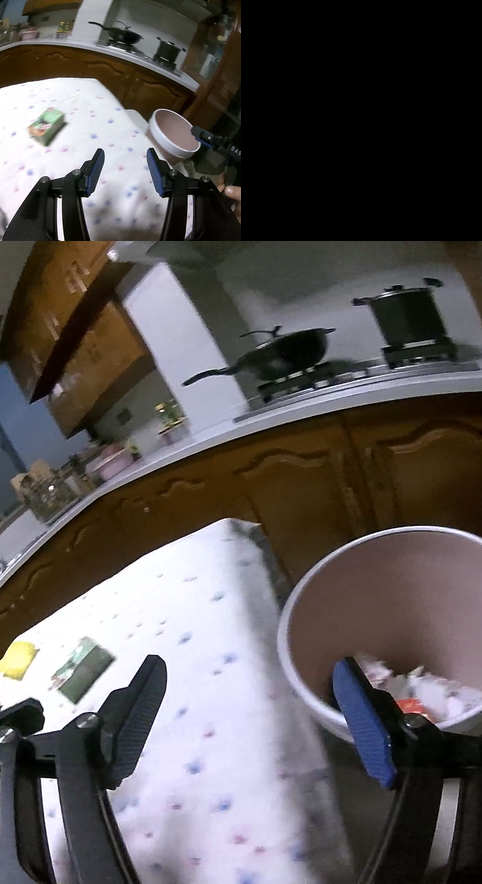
> Estimate how far from the lens the green carton at pixel (46, 127) is. Report lengths in millimeters. No need to be exact.
203 mm
> From where this photo was taken, how far away is the round bin at pixel (174, 131) (millimeters)? No need to be exact.
462 mm
> Work out how far the point at (123, 64) is from the camera's viewpoint. Report lengths in millimeters. No need to be exact.
753 mm
> Depth reading at the pot at pixel (168, 48) (millimeters)? No need to be exact.
802 mm
> How distant is the green carton at pixel (46, 127) from the point at (123, 64) (millimeters)? No need to be exact.
710 mm
> Where along the depth axis is the kitchen counter at pixel (85, 47), counting from the camera (millimeters)? No need to be exact.
707 mm
> Estimate how far from the lens the wok at pixel (124, 35) is. Report lengths in millimeters. No need to be exact.
792 mm
> Find the depth of the point at (88, 155). Report lengths in millimeters. No need to be exact.
220 mm
